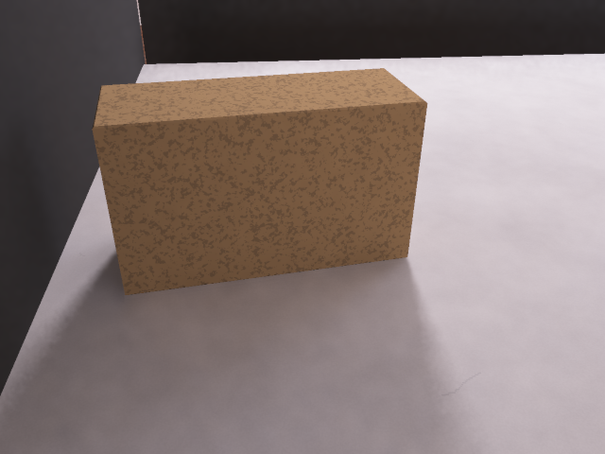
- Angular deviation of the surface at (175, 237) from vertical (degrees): 0
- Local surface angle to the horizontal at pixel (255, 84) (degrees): 0
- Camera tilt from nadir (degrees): 58
